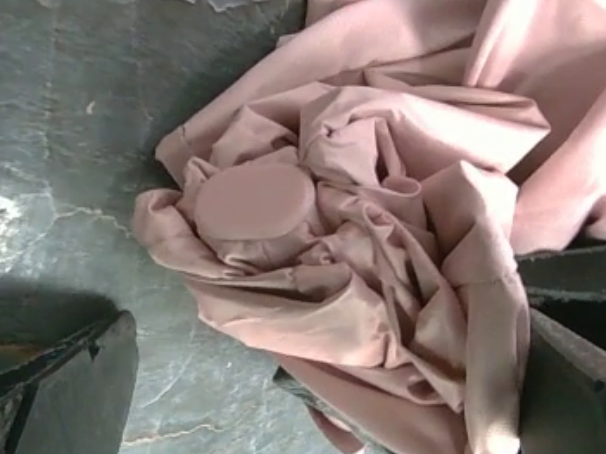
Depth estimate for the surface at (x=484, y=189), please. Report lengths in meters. The camera is 0.129 m from the surface at (x=484, y=189).
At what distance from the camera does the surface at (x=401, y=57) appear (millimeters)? Approximately 153 mm.
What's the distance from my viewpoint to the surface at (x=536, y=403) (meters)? 0.125 m.
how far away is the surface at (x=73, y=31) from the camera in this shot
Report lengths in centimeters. The surface at (x=73, y=31) sits about 11.6 cm away.
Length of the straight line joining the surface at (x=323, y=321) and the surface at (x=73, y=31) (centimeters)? They're about 6.8 cm apart.
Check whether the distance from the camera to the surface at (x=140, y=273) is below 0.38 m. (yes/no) Yes
